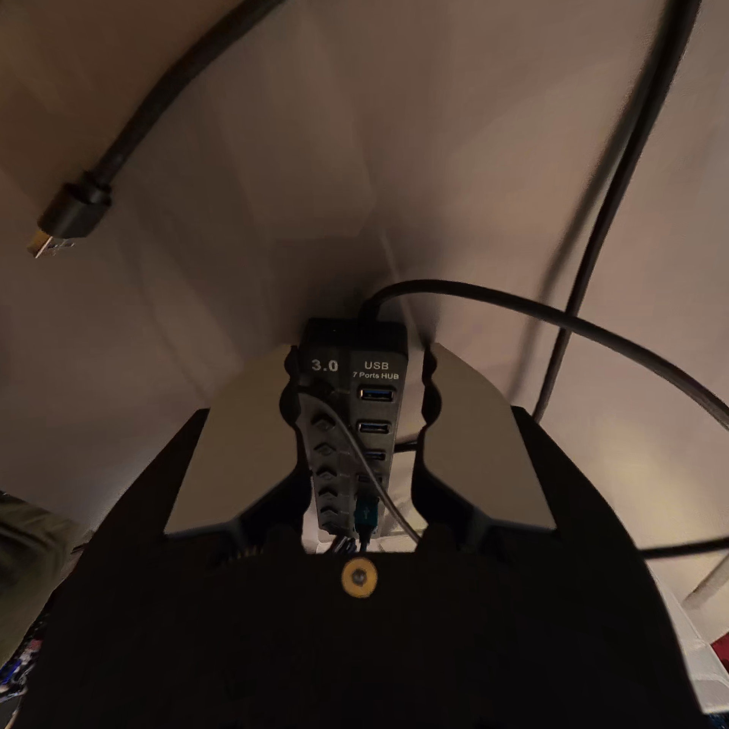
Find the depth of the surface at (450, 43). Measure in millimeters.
It's roughly 81 millimeters from the lens.
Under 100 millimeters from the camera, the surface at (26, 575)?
nope
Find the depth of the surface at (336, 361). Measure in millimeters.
I'd estimate 127 millimeters.
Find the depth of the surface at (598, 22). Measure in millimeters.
I'd say 78 millimeters.
